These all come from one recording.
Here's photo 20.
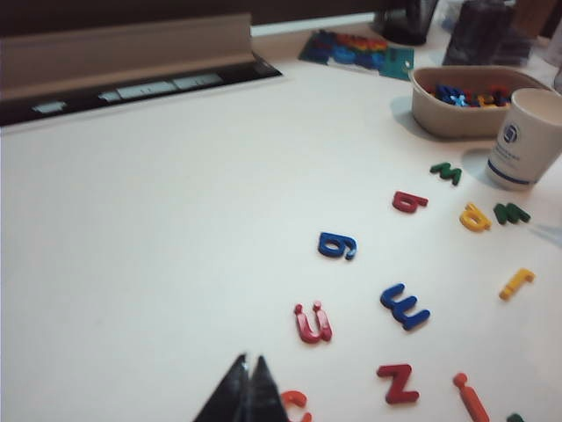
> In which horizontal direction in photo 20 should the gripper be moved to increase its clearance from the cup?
left
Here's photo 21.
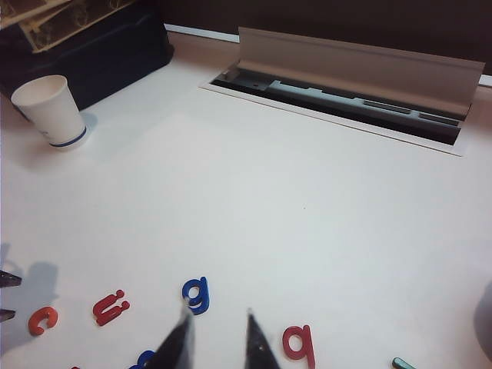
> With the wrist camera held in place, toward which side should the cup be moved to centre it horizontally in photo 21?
right
